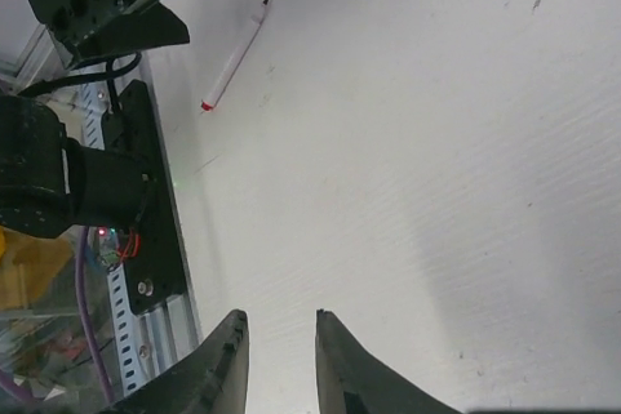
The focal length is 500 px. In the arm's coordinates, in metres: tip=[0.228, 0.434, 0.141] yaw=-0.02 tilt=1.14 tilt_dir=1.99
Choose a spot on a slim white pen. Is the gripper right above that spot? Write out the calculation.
Slim white pen: at (249, 31)
Spot straight below the gripper: (455, 314)
Offset right in the image ≈ -0.141 m
Offset up in the image ≈ 0.191 m
Image right, in the arm's axes = (cos(yaw), sin(yaw)) = (cos(-0.02), sin(-0.02)) = (1.000, -0.020)
Image up, in the arm's axes = (-sin(yaw), cos(yaw)) = (0.020, 1.000)
Move = offset right × image right + offset up × image up = -0.141 × (1.000, -0.020) + 0.191 × (0.020, 1.000) = (-0.137, 0.194) m
Goal = tip + move = (0.228, 0.434) + (-0.137, 0.194) = (0.091, 0.628) m
Distance to move = √((-0.137)² + 0.194²) = 0.237 m
Lined up (within 0.02 m)? 0.237 ≥ 0.02, so no
